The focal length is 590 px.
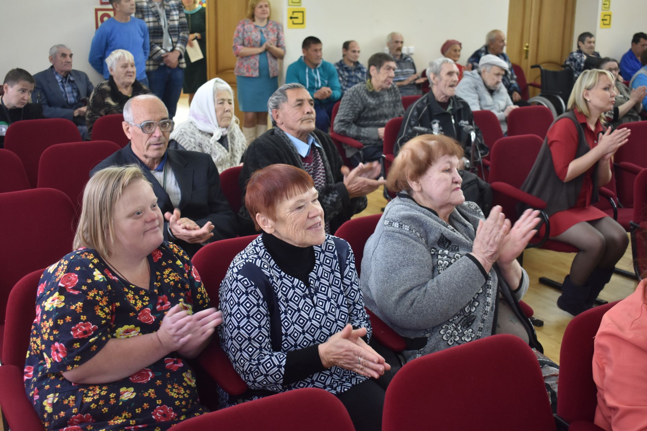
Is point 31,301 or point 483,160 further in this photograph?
point 483,160

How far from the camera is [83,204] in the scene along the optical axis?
1.62m

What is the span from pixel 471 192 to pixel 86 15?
14.5 feet

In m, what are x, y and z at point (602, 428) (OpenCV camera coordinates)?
(0.68, 0.52, 1.42)

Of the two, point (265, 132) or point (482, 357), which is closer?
point (482, 357)

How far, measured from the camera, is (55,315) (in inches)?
55.5

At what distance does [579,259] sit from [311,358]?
6.83ft

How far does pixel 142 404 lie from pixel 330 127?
16.7 ft

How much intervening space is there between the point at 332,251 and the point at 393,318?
0.31 m

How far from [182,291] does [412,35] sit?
626cm

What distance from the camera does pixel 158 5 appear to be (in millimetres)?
6152

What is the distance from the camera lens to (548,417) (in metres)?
1.40

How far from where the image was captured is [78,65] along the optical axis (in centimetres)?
581

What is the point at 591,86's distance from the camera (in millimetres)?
3203

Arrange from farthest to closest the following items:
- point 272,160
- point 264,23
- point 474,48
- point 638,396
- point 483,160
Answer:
point 474,48 > point 264,23 > point 483,160 > point 272,160 > point 638,396

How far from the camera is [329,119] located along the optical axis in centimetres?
638

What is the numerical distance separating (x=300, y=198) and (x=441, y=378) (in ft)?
2.30

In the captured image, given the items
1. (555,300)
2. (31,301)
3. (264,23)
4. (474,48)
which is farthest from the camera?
(474,48)

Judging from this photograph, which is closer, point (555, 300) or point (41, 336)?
point (41, 336)

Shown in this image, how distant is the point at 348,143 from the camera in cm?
455

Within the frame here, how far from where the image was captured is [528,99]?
7605mm

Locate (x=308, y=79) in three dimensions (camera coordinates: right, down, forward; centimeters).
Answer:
(-16, -145, 623)

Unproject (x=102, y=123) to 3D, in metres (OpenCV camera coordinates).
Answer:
(-1.53, -0.64, 4.05)
